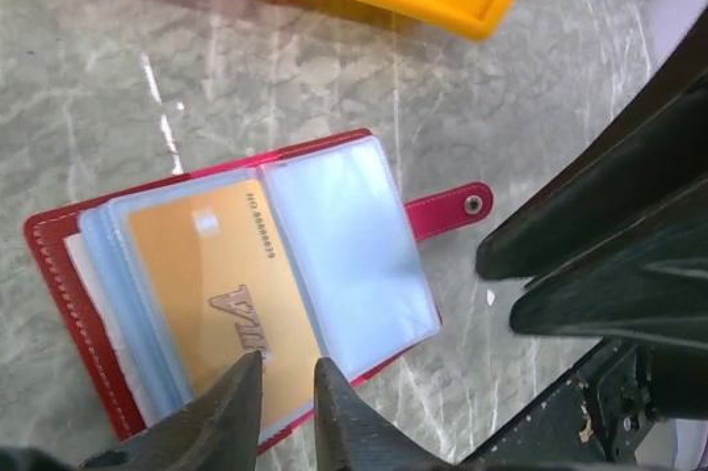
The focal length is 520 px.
Out of the red cover at <435, 214> and the yellow bin at <470, 13>, the one positioned closer to the gripper's fingertips is the red cover.
In the photo, the orange credit card appears, relative to the red cover at <435, 214>, more to the left.
Sliding the yellow bin at <470, 13> over to the orange credit card would move it in the image in this vertical direction: down.
the depth move for the orange credit card to reach the red cover at <435, 214>, relative to the camera, is farther
